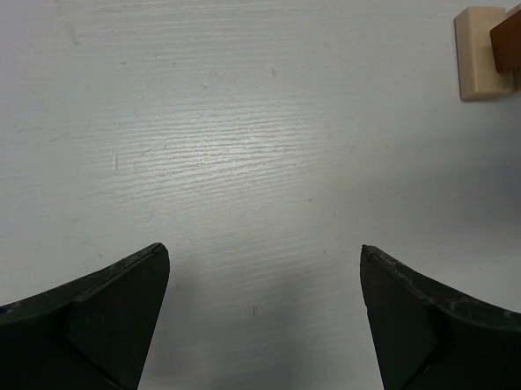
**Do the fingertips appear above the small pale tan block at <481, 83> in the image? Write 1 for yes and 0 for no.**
0.

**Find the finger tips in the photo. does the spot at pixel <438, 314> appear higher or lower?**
In the photo, the spot at pixel <438, 314> appears lower than the finger tips.

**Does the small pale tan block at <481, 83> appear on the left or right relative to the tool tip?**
Right for the small pale tan block at <481, 83>.

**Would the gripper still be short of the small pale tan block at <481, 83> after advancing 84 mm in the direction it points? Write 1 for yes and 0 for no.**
1

